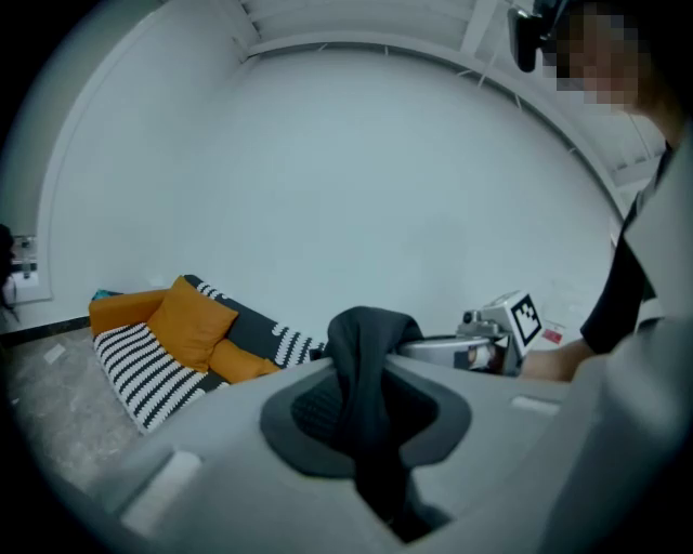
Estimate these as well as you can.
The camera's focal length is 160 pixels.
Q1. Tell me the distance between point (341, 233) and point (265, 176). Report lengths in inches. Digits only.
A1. 26.5

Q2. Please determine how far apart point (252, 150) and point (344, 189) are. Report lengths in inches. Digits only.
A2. 32.0

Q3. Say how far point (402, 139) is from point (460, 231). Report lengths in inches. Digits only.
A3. 28.1

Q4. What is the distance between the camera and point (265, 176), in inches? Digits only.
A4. 36.6

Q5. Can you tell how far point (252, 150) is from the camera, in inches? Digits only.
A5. 36.5

